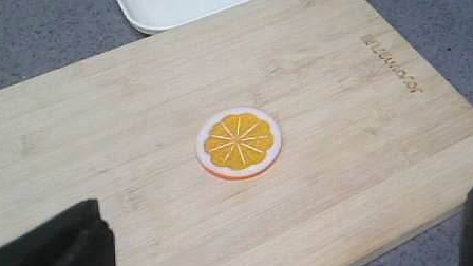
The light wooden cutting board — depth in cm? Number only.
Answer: 34.2
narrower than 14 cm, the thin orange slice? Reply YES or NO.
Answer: YES
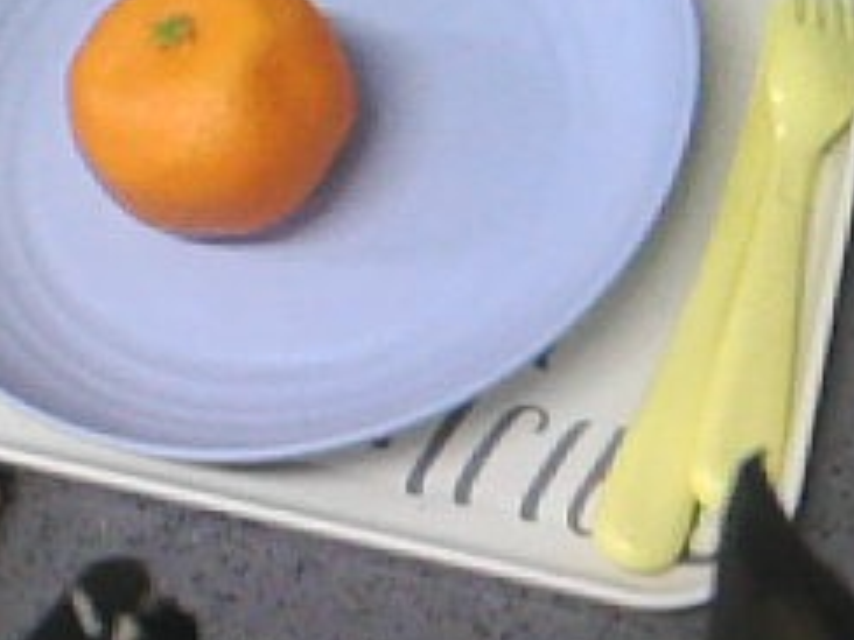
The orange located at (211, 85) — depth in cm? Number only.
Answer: 42.1
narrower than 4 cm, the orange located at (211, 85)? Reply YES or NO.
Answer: NO
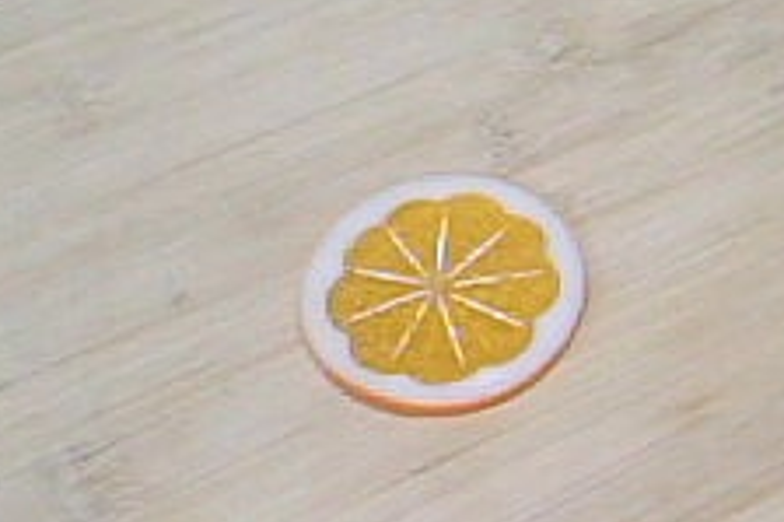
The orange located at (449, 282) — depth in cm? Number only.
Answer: 34.7
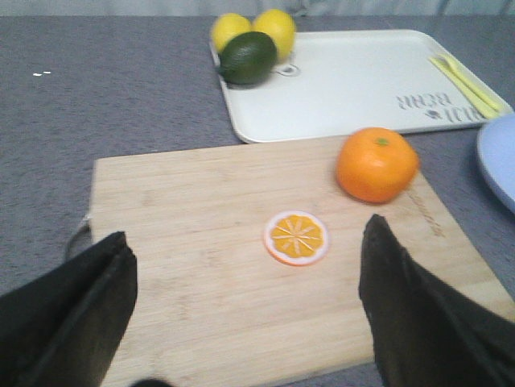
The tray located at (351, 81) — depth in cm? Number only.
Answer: 57.5
